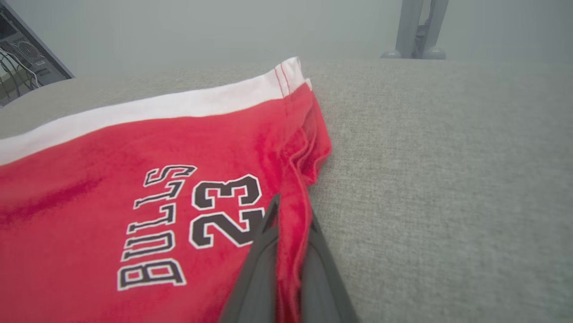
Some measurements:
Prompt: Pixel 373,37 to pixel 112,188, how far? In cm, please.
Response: roughly 49.1 cm

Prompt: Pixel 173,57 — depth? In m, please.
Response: Pixel 173,57 sits about 0.599 m away.

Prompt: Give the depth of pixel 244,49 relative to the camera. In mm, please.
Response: 518 mm or so.

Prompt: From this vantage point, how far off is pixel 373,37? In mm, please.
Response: I'd estimate 421 mm.

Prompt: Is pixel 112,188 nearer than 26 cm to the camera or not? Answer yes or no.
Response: yes

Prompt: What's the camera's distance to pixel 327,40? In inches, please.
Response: Pixel 327,40 sits about 17.7 in away.

